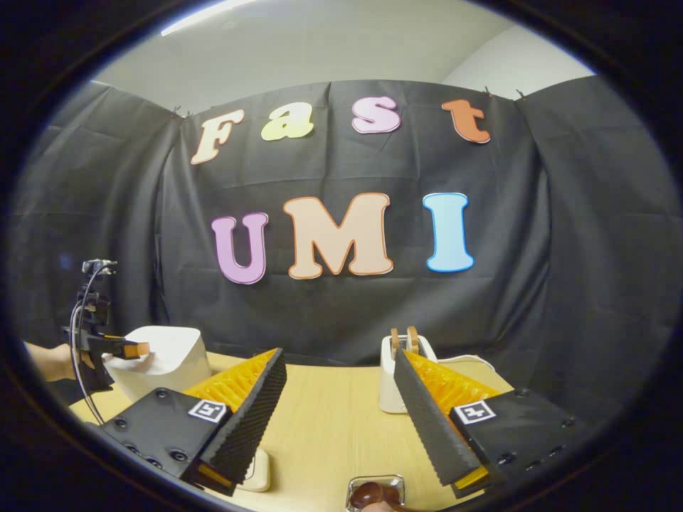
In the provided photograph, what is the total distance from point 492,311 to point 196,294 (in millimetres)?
1161

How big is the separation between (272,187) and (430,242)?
582mm

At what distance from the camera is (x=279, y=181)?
756 mm

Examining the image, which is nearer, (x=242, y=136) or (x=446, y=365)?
(x=446, y=365)

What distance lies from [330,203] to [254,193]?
0.988ft

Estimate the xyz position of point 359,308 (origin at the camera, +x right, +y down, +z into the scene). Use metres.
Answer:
(0.060, 0.198, 0.743)

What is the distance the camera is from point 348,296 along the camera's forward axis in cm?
74.6

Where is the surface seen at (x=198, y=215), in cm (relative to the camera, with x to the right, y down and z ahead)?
(-61.7, -20.0, 83.3)

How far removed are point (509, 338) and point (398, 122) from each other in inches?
40.12

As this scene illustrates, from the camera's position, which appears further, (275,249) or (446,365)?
(275,249)

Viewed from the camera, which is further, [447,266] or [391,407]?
[447,266]

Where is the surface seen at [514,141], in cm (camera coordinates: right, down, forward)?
(68.9, -53.3, 59.7)

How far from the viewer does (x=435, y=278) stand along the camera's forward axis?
2.275ft

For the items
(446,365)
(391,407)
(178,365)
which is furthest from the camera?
(446,365)

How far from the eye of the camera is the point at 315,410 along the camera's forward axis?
41.8 cm

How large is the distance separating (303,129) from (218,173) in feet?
1.348

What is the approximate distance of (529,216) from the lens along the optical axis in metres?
0.605

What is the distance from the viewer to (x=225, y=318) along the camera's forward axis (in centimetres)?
82.8

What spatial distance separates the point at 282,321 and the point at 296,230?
383 millimetres

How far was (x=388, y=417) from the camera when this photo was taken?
1.252 ft

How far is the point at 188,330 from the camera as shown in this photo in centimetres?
51.0

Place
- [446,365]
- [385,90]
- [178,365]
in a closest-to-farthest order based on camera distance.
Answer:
[178,365], [446,365], [385,90]

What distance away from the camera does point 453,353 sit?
2.230 ft
